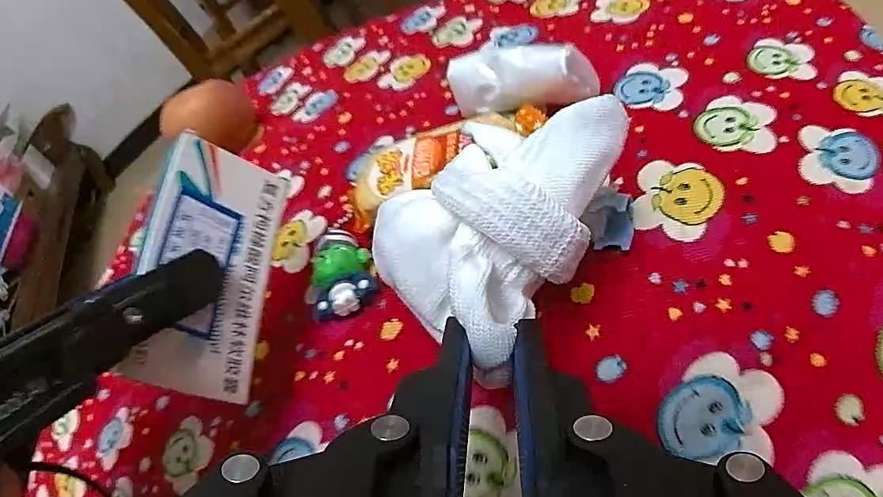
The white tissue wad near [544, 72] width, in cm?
2.7 cm.
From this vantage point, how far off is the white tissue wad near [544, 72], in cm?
21.0 cm.
